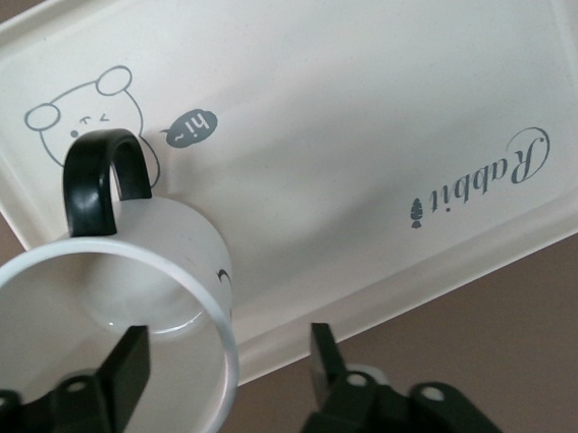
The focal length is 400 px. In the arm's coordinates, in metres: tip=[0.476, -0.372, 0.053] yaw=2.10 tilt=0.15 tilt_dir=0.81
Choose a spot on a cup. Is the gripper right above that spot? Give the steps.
Cup: at (171, 274)
Going straight down, the gripper lands at: (230, 342)
Offset right in the image ≈ -0.018 m
Offset up in the image ≈ 0.043 m
Image right, in the arm's axes = (cos(yaw), sin(yaw)) = (cos(2.10), sin(2.10)) = (-0.505, 0.863)
Image up, in the arm's axes = (-sin(yaw), cos(yaw)) = (-0.863, -0.505)
Move = offset right · image right + offset up · image up = -0.018 · (-0.505, 0.863) + 0.043 · (-0.863, -0.505) = (-0.028, -0.037) m
Target = tip + move = (0.476, -0.372) + (-0.028, -0.037) = (0.448, -0.409) m
Distance to move = √((-0.028)² + (-0.037)²) = 0.046 m
Lined up (within 0.02 m)? 0.046 ≥ 0.02, so no
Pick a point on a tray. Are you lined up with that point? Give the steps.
Tray: at (359, 106)
Going straight down, the gripper lands at: (230, 342)
Offset right in the image ≈ 0.068 m
Offset up in the image ≈ 0.095 m
Image right, in the arm's axes = (cos(yaw), sin(yaw)) = (cos(2.10), sin(2.10)) = (-0.505, 0.863)
Image up, in the arm's axes = (-sin(yaw), cos(yaw)) = (-0.863, -0.505)
Move = offset right · image right + offset up · image up = 0.068 · (-0.505, 0.863) + 0.095 · (-0.863, -0.505) = (-0.116, 0.011) m
Target = tip + move = (0.476, -0.372) + (-0.116, 0.011) = (0.360, -0.361) m
Distance to move = √((-0.116)² + 0.011²) = 0.117 m
Lined up (within 0.02 m)? 0.117 ≥ 0.02, so no
